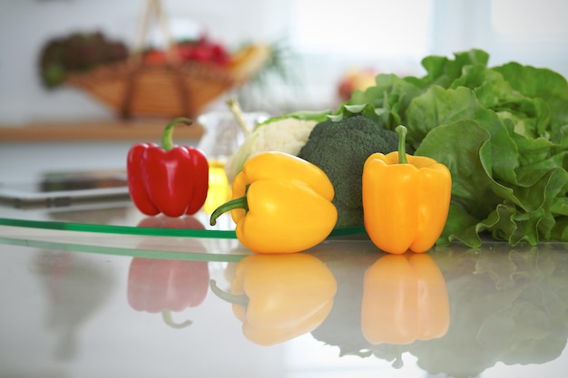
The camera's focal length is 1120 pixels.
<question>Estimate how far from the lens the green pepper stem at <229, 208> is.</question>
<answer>About 1123 millimeters from the camera.</answer>
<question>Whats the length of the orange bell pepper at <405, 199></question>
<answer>My estimate is 123 millimeters.</answer>
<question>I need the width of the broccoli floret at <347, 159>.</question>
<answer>117 millimeters, roughly.</answer>
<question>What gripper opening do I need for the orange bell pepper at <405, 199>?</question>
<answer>About 87 millimeters across.</answer>
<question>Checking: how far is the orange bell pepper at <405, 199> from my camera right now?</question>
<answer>Somewhere near 1107 millimeters.</answer>
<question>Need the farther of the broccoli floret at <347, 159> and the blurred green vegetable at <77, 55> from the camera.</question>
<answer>It's the blurred green vegetable.</answer>
